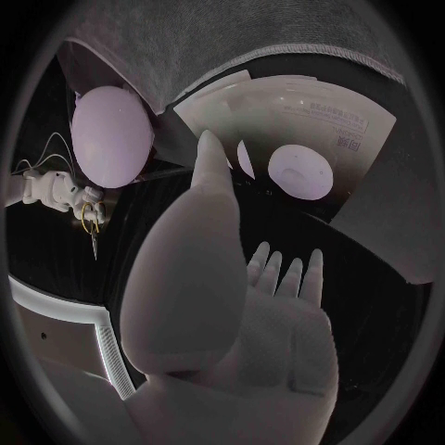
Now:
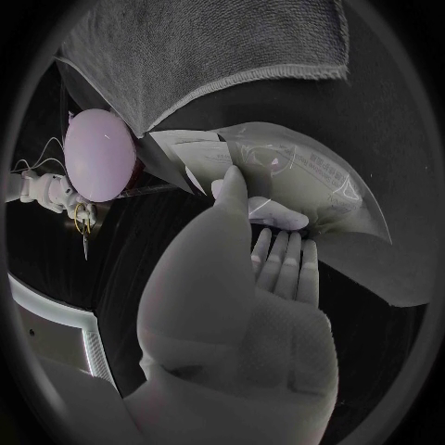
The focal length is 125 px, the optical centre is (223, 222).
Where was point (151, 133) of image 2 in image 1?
[176, 106]
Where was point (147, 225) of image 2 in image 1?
[157, 215]
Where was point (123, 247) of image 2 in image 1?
[133, 239]
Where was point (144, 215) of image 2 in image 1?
[153, 205]
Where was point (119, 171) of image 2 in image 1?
[135, 153]
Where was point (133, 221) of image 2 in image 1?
[141, 212]
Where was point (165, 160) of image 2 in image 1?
[187, 138]
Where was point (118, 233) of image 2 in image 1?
[126, 226]
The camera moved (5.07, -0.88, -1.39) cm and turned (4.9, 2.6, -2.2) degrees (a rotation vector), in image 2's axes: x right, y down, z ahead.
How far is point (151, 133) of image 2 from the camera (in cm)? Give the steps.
Same point in image 1: (176, 106)
Lens distortion: too large to triangulate
Estimated depth ≈ 17.3 cm
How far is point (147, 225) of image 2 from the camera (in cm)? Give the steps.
Same point in image 1: (157, 215)
Lens distortion: too large to triangulate
Estimated depth ≈ 94.7 cm
